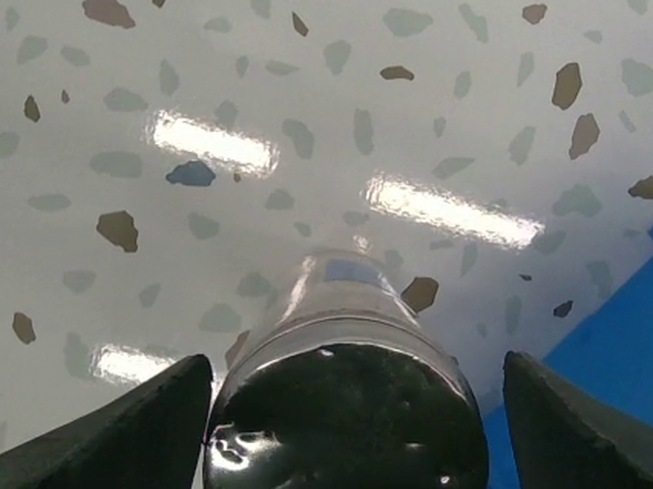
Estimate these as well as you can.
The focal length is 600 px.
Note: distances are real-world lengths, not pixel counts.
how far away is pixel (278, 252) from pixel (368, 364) about 15.3 cm
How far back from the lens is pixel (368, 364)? about 11.2 cm
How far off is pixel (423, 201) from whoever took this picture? about 25.8 cm
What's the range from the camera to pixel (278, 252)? about 26.1 cm
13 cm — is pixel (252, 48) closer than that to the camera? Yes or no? no
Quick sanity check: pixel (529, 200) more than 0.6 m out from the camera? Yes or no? no
